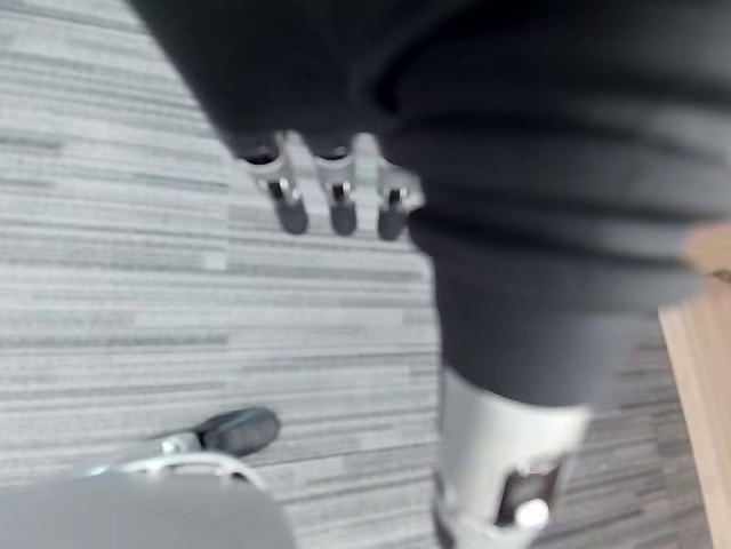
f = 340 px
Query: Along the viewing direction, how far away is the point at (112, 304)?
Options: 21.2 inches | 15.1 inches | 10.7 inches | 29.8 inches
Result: 21.2 inches
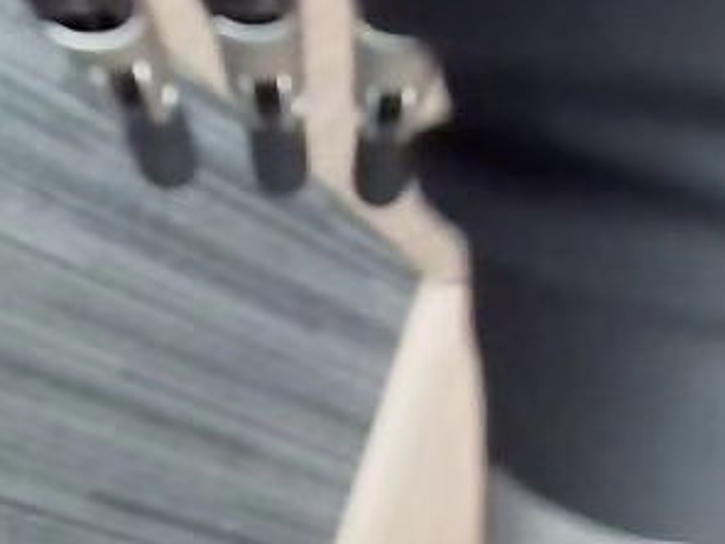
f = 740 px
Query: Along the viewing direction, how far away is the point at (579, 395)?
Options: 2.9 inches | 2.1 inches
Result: 2.1 inches
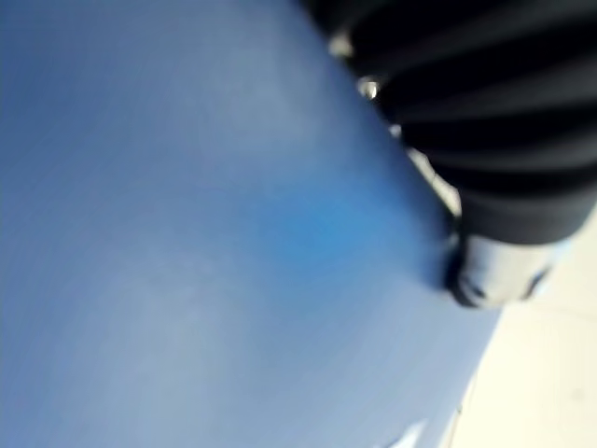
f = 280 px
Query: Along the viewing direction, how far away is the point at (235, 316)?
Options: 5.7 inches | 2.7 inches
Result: 2.7 inches
